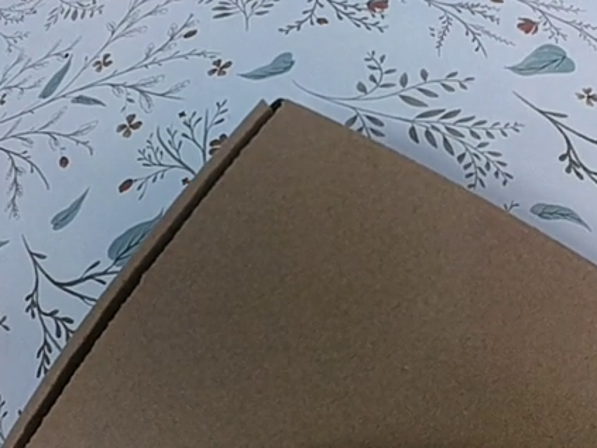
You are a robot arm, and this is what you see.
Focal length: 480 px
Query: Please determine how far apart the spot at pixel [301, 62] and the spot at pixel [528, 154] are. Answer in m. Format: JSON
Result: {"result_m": 0.114}
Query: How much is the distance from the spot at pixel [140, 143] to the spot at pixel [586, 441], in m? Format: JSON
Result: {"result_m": 0.218}
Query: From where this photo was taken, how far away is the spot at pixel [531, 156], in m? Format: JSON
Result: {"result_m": 0.179}
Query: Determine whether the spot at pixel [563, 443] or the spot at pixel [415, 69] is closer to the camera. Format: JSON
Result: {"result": "spot at pixel [563, 443]"}
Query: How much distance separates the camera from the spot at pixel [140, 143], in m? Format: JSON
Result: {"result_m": 0.227}
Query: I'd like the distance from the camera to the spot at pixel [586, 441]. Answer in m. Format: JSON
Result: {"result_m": 0.082}
